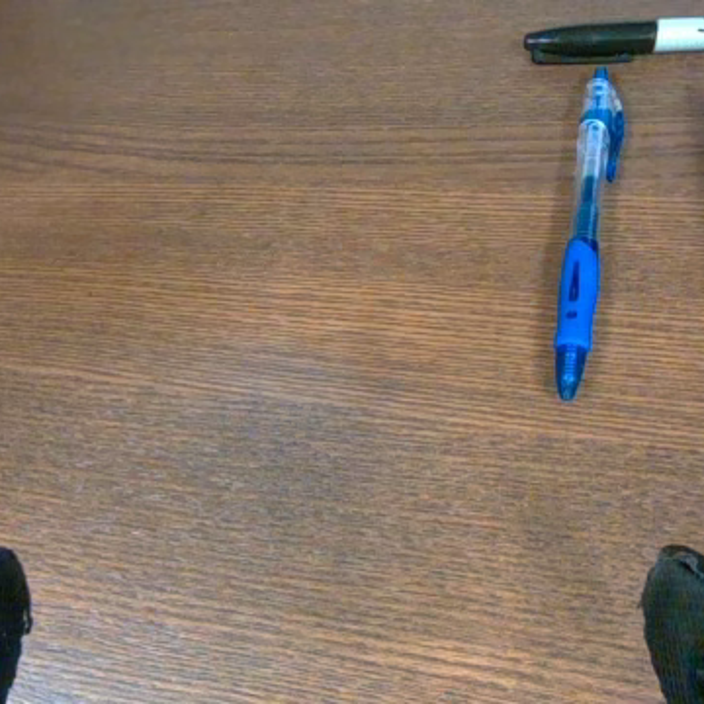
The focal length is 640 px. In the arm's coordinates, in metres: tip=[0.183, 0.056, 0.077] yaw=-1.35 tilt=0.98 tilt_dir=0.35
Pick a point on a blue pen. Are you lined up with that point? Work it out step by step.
Blue pen: at (601, 133)
Going straight down, the gripper lands at: (404, 639)
Error right in the image ≈ 0.081 m
Error up in the image ≈ 0.168 m
Image right, in the arm's axes = (cos(yaw), sin(yaw)) = (cos(-1.35), sin(-1.35)) = (0.219, -0.976)
Image up, in the arm's axes = (-sin(yaw), cos(yaw)) = (0.976, 0.219)
Move = error right × image right + error up × image up = 0.081 × (0.219, -0.976) + 0.168 × (0.976, 0.219) = (0.182, -0.042) m
Target = tip + move = (0.183, 0.056) + (0.182, -0.042) = (0.365, 0.014) m
Distance to move = √(0.182² + (-0.042)²) = 0.187 m
Lined up (within 0.02 m)? 0.187 ≥ 0.02, so no
